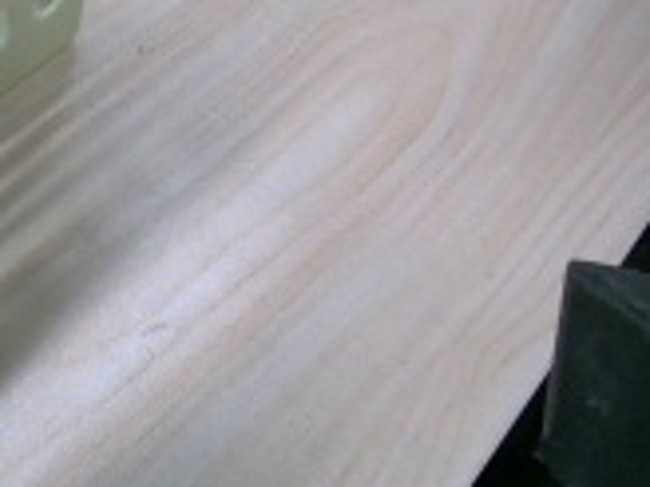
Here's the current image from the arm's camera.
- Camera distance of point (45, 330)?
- It's roughly 0.145 metres from the lens.
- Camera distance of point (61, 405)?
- It's roughly 0.139 metres from the lens.
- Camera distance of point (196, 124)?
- It's roughly 0.180 metres from the lens.
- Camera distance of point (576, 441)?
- It's roughly 0.095 metres from the lens.
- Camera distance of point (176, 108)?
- It's roughly 0.180 metres from the lens.
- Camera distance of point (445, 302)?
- It's roughly 0.175 metres from the lens.
